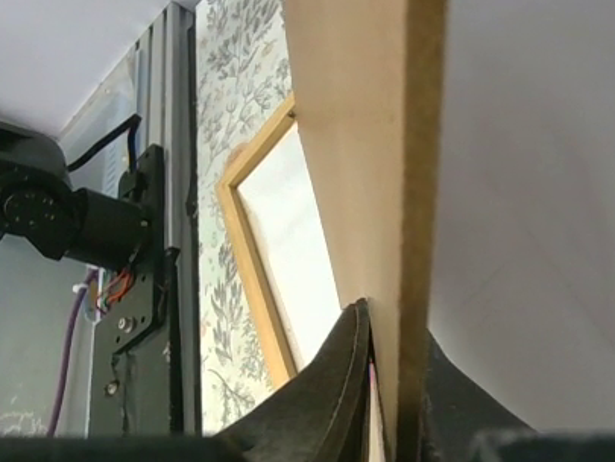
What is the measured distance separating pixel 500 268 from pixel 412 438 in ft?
0.840

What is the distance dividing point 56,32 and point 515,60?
24.44 inches

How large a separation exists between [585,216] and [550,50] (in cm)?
10.0

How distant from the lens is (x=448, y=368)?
10.1cm

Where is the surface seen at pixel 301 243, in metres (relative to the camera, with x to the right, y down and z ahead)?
(-0.003, 0.009, 0.438)

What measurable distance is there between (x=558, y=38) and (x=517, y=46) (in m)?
0.026

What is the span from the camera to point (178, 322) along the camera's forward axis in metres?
0.539

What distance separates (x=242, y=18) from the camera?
62.4 cm

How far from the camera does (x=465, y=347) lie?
1.034 ft

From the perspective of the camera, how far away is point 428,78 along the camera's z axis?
2.38 inches

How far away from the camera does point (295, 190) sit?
1.518ft

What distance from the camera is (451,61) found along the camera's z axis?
39.2cm

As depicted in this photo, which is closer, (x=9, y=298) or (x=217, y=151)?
(x=217, y=151)

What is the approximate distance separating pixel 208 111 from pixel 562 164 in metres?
0.381

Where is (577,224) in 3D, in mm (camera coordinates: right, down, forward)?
(125, -3, 291)

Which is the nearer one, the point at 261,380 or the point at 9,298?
the point at 261,380

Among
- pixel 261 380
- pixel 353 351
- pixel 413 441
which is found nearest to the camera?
pixel 413 441

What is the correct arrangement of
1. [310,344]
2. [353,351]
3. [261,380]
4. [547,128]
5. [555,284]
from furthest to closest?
[261,380] > [310,344] > [547,128] > [555,284] > [353,351]

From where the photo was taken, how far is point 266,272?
458mm

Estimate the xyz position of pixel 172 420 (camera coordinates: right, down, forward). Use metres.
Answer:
(-0.097, 0.138, 0.490)

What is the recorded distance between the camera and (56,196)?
0.536m

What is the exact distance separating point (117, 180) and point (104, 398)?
241mm

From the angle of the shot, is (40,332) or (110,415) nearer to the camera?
(110,415)
